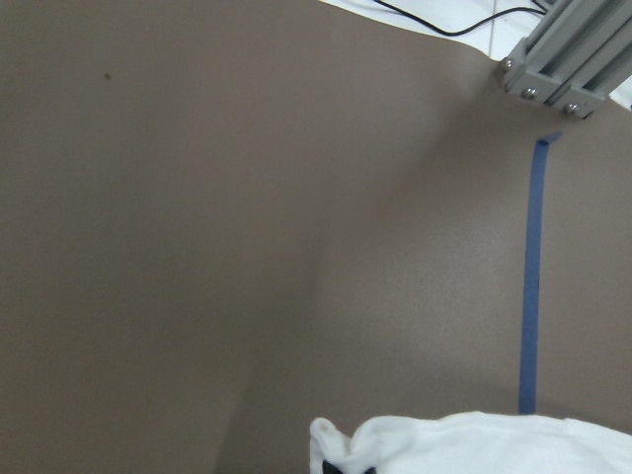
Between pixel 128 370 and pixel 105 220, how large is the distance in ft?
0.254

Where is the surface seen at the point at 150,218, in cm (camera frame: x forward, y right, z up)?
(24.1, -8.7, 1.1)

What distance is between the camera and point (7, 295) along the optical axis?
0.213 metres

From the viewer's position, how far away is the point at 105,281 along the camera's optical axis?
0.224 meters

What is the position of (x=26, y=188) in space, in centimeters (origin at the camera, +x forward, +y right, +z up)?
(23.4, -14.8, 2.6)

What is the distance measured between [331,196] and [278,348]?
3.65 inches

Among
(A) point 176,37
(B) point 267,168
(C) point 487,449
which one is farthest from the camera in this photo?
(A) point 176,37

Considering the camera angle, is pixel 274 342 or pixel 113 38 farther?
pixel 113 38

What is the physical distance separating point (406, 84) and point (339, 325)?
0.572 ft

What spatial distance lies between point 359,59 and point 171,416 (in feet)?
0.810

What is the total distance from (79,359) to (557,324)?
0.253 metres

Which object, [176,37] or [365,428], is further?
[176,37]

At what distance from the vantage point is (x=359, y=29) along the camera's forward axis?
32.4 centimetres

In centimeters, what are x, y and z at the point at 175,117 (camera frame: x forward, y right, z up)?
(26.7, -8.2, 7.1)

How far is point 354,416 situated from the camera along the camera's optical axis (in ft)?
0.732

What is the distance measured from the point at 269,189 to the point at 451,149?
12.4 centimetres

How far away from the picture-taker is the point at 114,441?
0.199 m

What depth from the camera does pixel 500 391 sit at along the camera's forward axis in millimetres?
243

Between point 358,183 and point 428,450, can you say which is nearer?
point 428,450

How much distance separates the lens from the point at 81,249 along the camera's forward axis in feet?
0.747

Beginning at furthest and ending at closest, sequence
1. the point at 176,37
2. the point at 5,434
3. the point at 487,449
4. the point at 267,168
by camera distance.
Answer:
1. the point at 176,37
2. the point at 267,168
3. the point at 487,449
4. the point at 5,434

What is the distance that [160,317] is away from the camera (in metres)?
0.223

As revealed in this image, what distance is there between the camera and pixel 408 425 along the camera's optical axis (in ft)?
0.723
